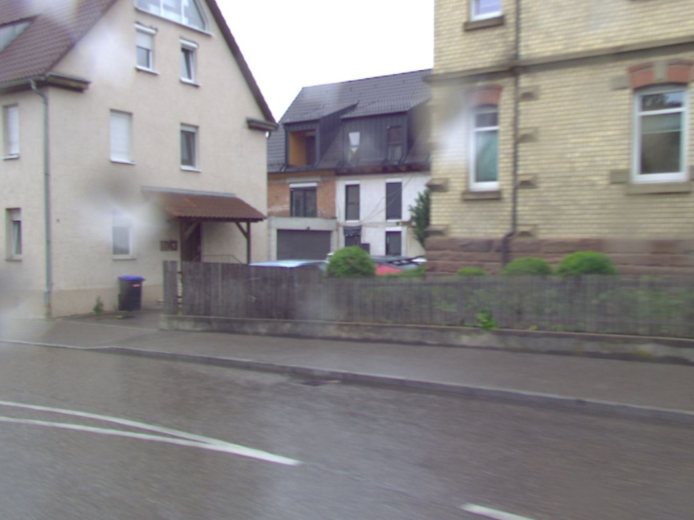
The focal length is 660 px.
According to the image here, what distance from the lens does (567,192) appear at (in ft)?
35.9

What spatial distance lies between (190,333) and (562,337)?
8.57 meters

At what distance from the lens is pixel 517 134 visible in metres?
11.4

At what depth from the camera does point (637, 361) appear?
26.9 ft

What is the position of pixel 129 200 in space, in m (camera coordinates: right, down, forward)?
(-6.88, -1.82, 21.45)

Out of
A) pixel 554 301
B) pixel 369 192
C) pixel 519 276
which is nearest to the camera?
pixel 554 301

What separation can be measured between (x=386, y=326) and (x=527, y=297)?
251 cm

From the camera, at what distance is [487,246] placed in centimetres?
1174

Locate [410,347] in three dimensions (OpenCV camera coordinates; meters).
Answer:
(1.04, 1.38, 10.68)

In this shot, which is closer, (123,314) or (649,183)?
(649,183)

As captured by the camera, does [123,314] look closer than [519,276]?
No

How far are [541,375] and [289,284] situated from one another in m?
5.35

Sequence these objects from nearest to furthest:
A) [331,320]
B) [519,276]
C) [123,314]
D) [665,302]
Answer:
[665,302] → [519,276] → [331,320] → [123,314]

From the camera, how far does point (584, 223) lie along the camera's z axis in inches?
424

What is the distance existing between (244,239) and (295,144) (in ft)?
49.3

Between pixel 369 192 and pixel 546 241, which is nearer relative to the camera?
pixel 546 241

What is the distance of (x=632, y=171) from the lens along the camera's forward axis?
10.4 metres

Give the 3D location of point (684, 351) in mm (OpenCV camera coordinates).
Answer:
(4108, 1085, 7828)

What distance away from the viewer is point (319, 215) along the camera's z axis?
37.7 meters

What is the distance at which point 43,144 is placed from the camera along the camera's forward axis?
1924cm

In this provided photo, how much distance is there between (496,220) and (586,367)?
12.4ft

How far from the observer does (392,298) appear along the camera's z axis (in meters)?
11.4

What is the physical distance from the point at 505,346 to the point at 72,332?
11.8 metres
